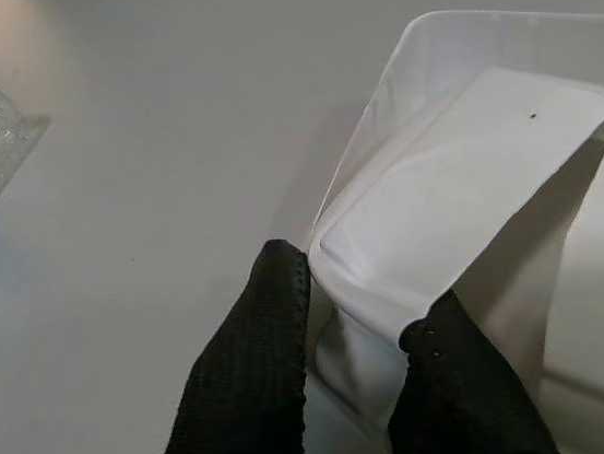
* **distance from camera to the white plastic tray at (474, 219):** 81 mm
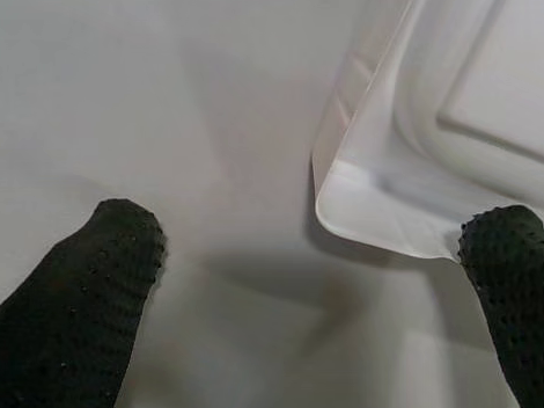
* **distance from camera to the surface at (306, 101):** 121 mm
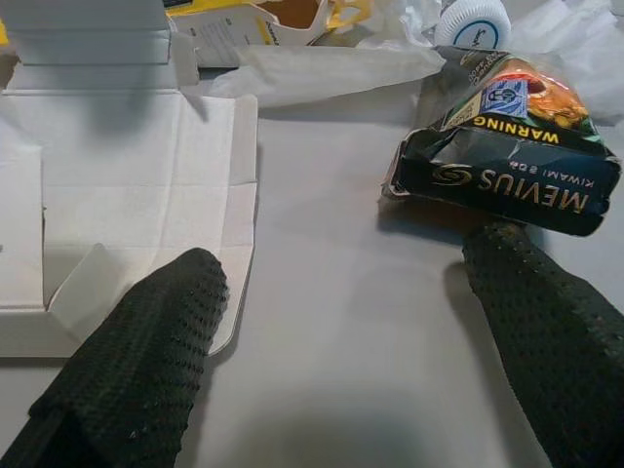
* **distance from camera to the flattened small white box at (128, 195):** 125 mm
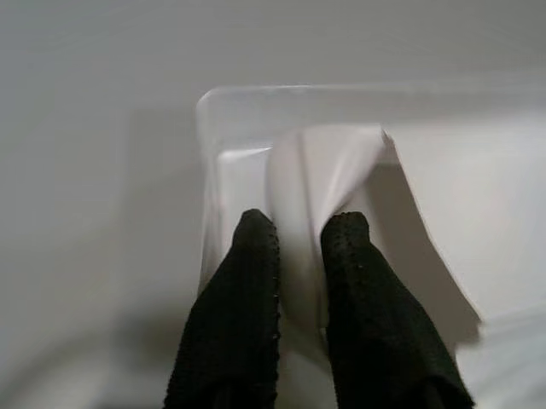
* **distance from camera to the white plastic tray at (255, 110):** 134 mm
